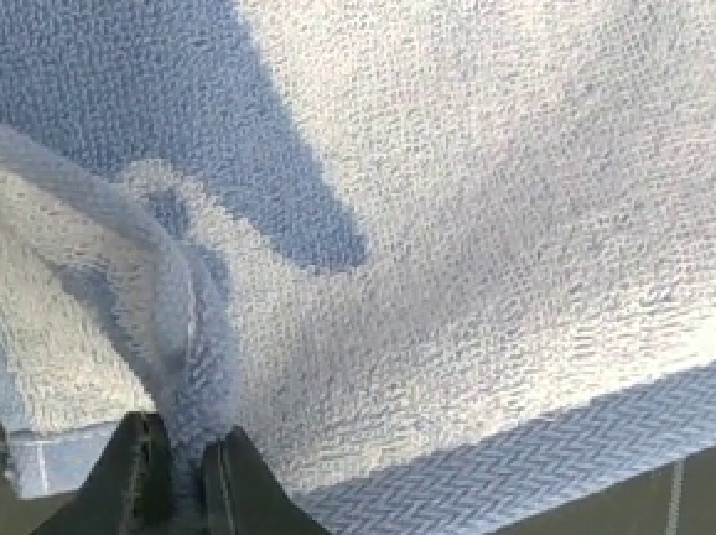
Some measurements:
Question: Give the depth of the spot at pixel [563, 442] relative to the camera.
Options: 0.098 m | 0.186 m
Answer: 0.186 m

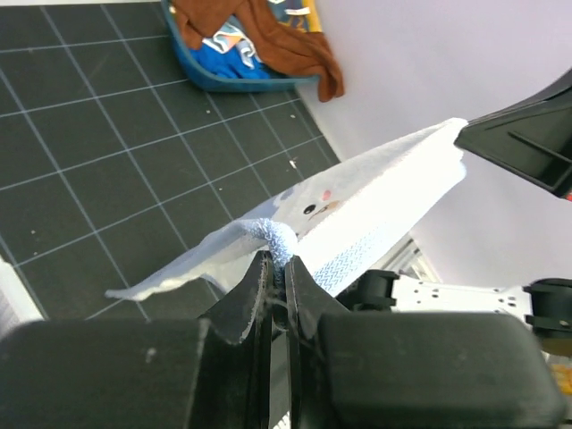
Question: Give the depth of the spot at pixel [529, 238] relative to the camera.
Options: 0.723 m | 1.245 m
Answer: 0.723 m

